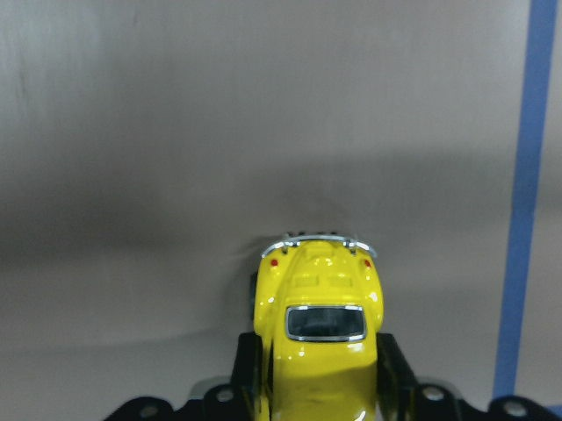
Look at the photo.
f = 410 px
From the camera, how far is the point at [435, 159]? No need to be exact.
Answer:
163 mm
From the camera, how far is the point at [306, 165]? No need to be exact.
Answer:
158 mm
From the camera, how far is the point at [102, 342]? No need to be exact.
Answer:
171 mm
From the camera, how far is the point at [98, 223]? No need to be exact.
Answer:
163 mm
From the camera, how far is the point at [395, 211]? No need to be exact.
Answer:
165 mm
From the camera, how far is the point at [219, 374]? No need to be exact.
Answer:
177 mm
